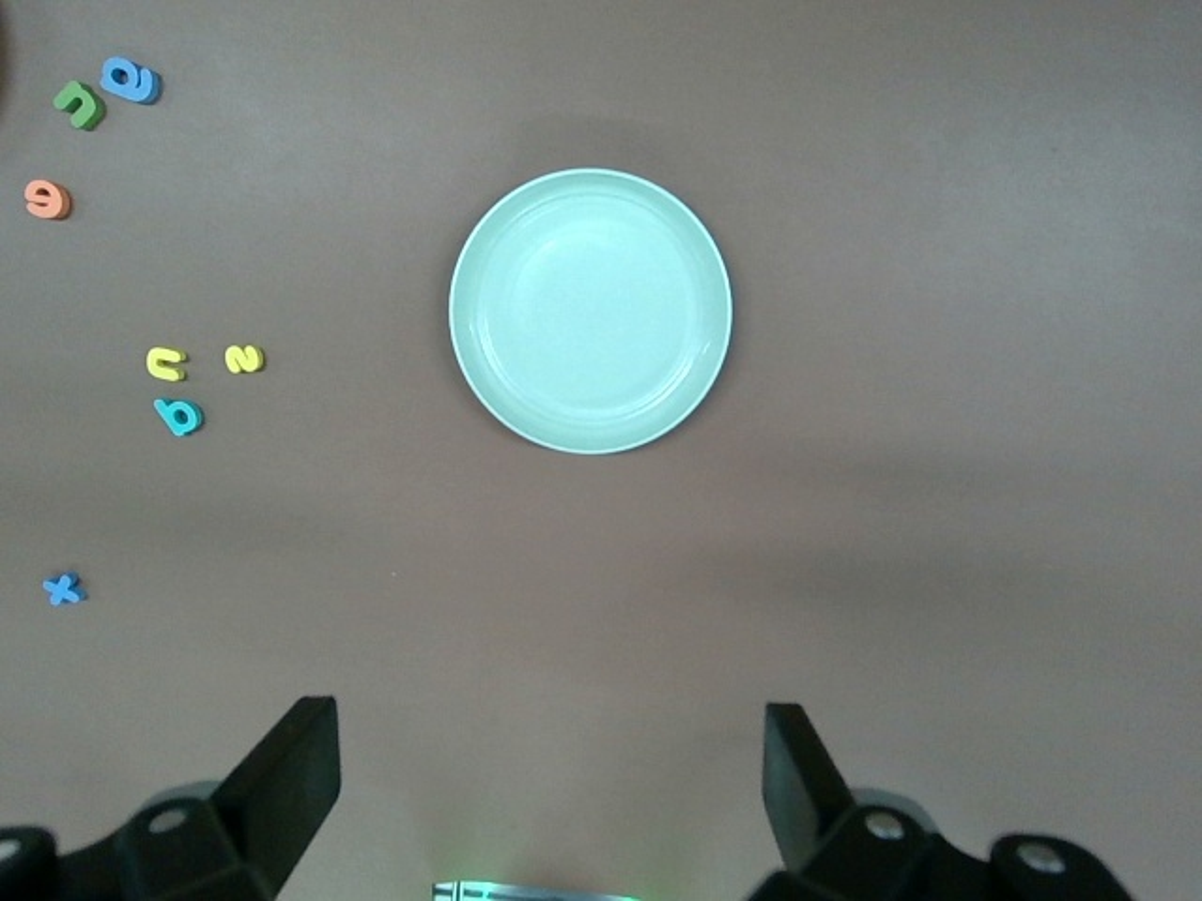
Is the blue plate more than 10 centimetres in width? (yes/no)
yes
